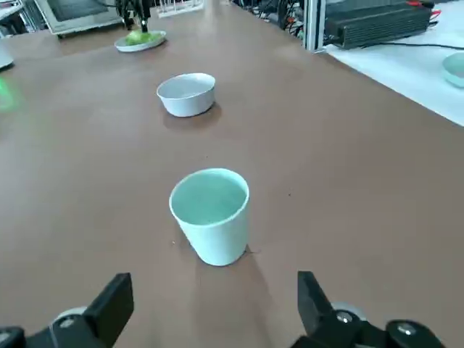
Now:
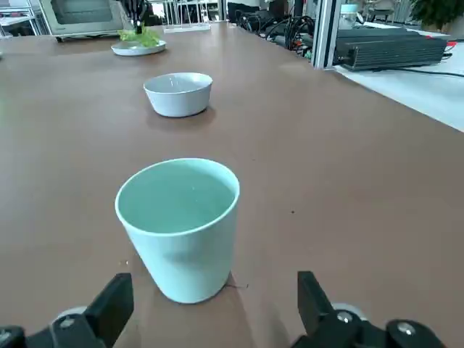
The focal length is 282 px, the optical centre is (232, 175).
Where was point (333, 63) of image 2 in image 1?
[324, 43]
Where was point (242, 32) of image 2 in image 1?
[235, 10]
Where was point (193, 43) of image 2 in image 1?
[189, 27]
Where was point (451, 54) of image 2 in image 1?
[436, 22]
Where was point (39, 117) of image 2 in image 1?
[70, 127]
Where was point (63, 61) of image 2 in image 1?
[71, 63]
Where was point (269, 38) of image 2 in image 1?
[262, 14]
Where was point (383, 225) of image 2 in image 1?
[356, 200]
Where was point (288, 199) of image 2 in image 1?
[285, 184]
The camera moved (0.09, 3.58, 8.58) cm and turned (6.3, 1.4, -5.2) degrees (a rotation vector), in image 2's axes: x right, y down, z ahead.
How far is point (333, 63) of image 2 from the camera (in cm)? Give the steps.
Match in image 1: (324, 43)
Lens distortion: small
Corrected for the turn = (324, 43) rotated by (-6.3, -1.4, 5.2) degrees = (322, 88)
Shift in y = 88 - 63 = 25 px
Pixels from centre = 88 - 175 = -87 px
Depth = (focal length * move down - pixels from centre * move ahead) / shift = (282 * 3.58 - (-87) * 8.58) / 25 = (1009.56 - (-746.46)) / 25 = 1756.02 / 25 = 70.2 cm
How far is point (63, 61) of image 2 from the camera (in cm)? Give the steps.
Match in image 1: (71, 63)
Lens distortion: small
Corrected for the turn = (71, 63) rotated by (-6.3, -1.4, 5.2) degrees = (78, 82)
Shift in y = 82 - 61 = 21 px
Pixels from centre = 82 - 175 = -93 px
Depth = (focal length * move down - pixels from centre * move ahead) / shift = (282 * 3.58 - (-93) * 8.58) / 21 = (1009.56 - (-797.94)) / 21 = 1807.5 / 21 = 86.1 cm
